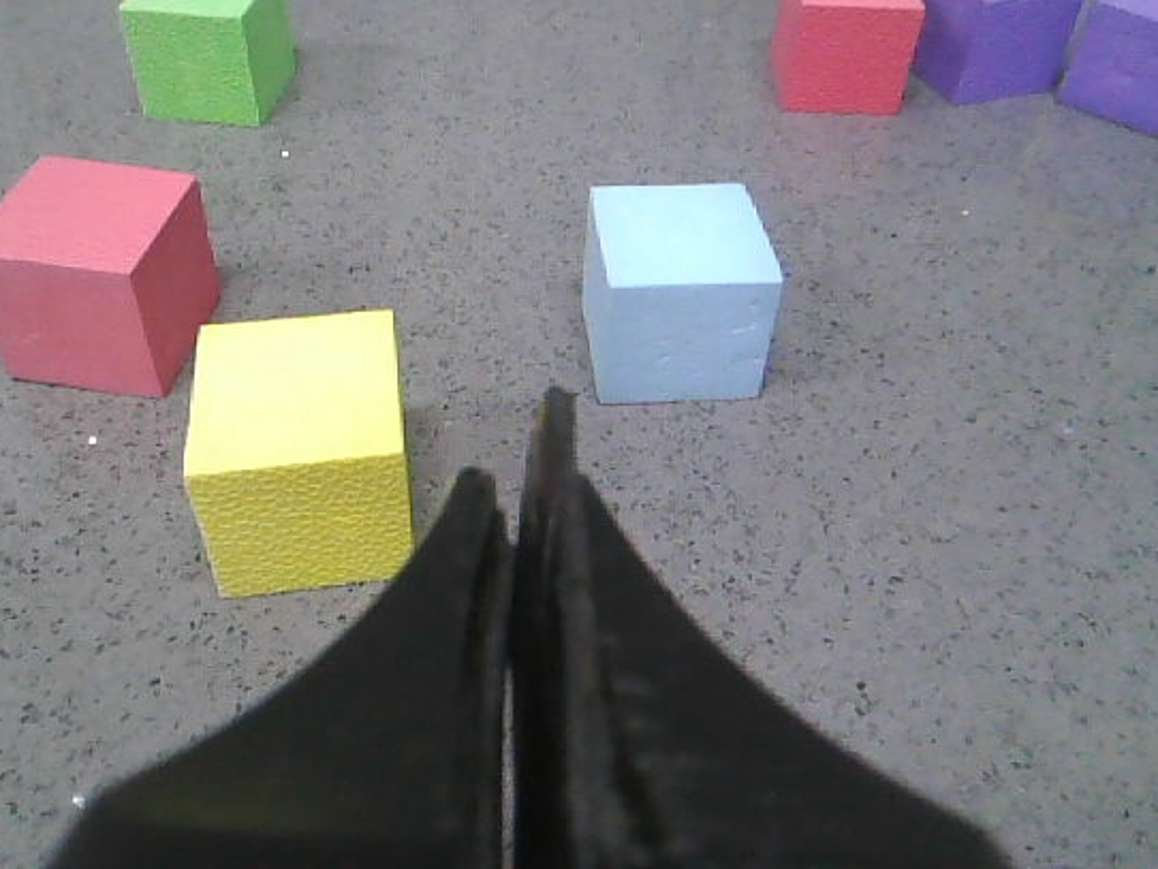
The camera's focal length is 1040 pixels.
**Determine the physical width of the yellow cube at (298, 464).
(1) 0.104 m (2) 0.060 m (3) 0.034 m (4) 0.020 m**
2

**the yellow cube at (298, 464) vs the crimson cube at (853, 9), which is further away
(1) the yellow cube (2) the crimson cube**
2

